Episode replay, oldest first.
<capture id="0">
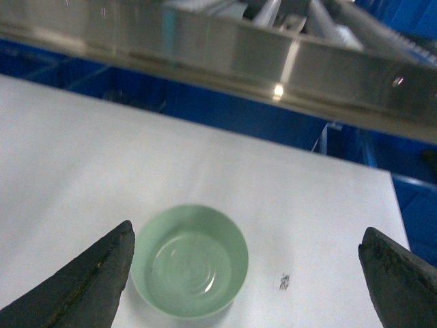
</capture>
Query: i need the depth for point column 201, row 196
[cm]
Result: roughly 38.2 cm
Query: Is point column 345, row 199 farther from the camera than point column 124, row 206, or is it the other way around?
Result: point column 345, row 199
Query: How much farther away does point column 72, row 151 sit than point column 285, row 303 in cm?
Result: roughly 11.6 cm
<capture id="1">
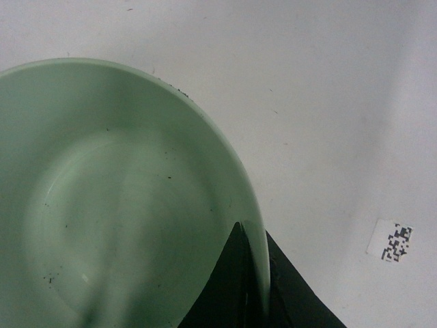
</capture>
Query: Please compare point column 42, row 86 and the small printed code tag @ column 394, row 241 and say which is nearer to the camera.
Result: point column 42, row 86
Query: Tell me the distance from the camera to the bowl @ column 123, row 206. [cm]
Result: roughly 12.0 cm
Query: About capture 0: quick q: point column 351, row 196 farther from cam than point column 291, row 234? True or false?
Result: true
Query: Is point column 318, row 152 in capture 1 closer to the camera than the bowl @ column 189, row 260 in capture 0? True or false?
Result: true
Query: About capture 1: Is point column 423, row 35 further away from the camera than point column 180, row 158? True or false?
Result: true
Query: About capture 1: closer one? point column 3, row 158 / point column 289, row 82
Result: point column 3, row 158
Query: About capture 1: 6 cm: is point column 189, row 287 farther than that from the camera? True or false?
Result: true
